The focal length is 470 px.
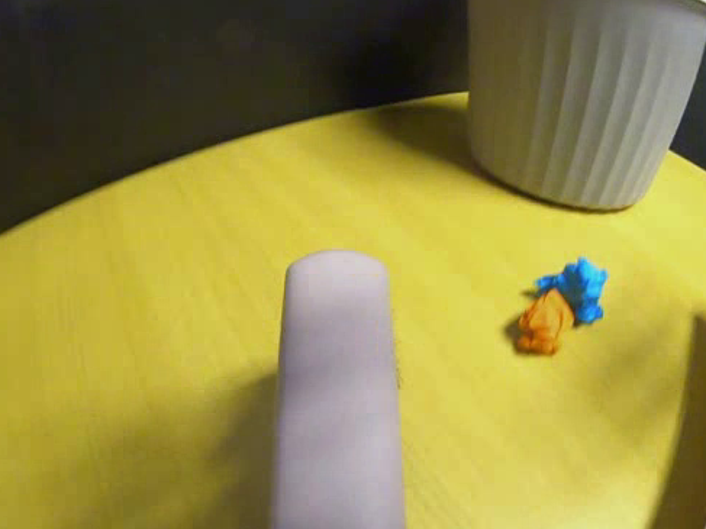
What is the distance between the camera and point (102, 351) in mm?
261

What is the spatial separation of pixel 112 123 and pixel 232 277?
213 millimetres

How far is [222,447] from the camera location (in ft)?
0.693

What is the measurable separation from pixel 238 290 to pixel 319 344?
0.174 metres

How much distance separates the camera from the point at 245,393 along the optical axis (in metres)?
0.237

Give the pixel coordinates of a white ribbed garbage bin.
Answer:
(579, 73)

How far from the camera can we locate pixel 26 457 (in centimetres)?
19.9

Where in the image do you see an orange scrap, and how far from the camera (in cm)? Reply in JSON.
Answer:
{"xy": [545, 322], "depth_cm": 25.1}

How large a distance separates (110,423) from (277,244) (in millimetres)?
182

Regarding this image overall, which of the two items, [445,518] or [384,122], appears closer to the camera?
[445,518]

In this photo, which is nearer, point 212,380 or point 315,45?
point 212,380

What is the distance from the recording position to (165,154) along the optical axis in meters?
0.428

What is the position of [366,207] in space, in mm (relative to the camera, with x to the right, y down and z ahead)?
(11, -52, 371)

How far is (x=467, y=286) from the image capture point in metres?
0.302

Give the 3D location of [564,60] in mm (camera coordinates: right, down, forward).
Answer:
(157, -186, 296)

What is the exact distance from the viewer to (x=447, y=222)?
357 millimetres

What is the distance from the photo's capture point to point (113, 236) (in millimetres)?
354

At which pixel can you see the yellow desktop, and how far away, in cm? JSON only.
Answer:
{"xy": [57, 442], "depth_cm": 20.8}

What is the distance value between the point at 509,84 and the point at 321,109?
219mm

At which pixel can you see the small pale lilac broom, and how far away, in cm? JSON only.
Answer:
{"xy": [335, 442], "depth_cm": 11.2}

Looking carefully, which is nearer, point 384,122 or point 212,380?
point 212,380
